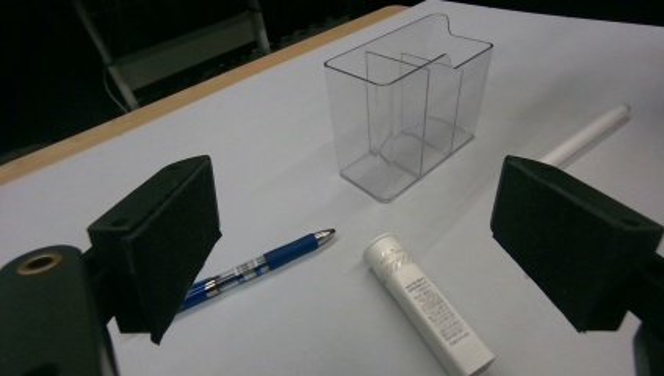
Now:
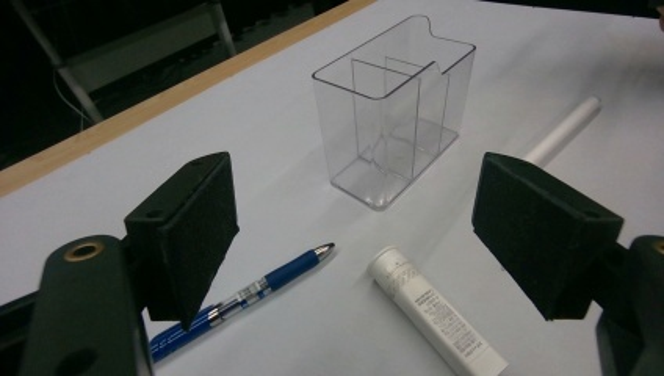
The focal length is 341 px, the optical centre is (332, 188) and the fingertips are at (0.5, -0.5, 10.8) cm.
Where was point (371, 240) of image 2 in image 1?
[373, 230]
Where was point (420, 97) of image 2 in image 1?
[430, 91]
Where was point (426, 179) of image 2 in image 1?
[436, 176]
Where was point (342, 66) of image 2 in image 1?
[355, 56]
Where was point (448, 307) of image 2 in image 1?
[439, 296]
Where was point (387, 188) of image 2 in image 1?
[395, 182]
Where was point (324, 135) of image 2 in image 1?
[335, 127]
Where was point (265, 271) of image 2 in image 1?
[265, 250]
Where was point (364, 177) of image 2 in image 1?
[372, 171]
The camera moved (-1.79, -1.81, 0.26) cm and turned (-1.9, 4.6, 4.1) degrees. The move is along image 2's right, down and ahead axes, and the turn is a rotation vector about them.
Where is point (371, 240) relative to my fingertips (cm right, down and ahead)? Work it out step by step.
Match in image 1: (373, 230)
Lens distortion: small
Corrected for the turn = (373, 230) rotated by (1.9, -4.6, -4.1) degrees = (348, 216)
Parallax in y = 216 - 240 = -24 px
Pixels from centre = 216 - 188 = 28 px
Depth = (focal length * move down - pixels from centre * move ahead) / parallax = (341 * (-1.81) - 28 * 0.26) / (-24) = (-617.21 - 7.28) / (-24) = -624.49 / (-24) = 26.0 cm
Right of the camera = (x - centre x) * depth / focal length = (371 - 332) * 26.0 / 341 = 3.0 cm
Down from the camera = (y - centre y) * depth / focal length = (240 - 188) * 26.0 / 341 = 4.0 cm
From the fingertips = (right, down, depth) - fingertips = (3.0, 4.0, 26.0) - (0.5, -0.5, 10.8) = (2.5, 4.5, 15.2) cm
Between the fingers? no
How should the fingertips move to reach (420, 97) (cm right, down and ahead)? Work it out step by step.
Match in image 1: (430, 91)
Lens distortion: small
Corrected for the turn = (430, 91) rotated by (1.9, -4.6, -4.1) degrees = (394, 75)
Parallax in x = 394 - 420 = -26 px
Pixels from centre = 394 - 332 = 62 px
Depth = (focal length * move right - pixels from centre * move ahead) / parallax = (341 * (-1.79) - 62 * 0.26) / (-26) = (-610.39 - 16.12) / (-26) = -626.51 / (-26) = 24.1 cm
Right of the camera = (x - centre x) * depth / focal length = (420 - 332) * 24.1 / 341 = 6.2 cm
Down from the camera = (y - centre y) * depth / focal length = (97 - 188) * 24.1 / 341 = -6.4 cm
From the fingertips = (right, down, depth) - fingertips = (6.2, -6.4, 24.1) - (0.5, -0.5, 10.8) = (5.7, -5.9, 13.3) cm
Between the fingers? no
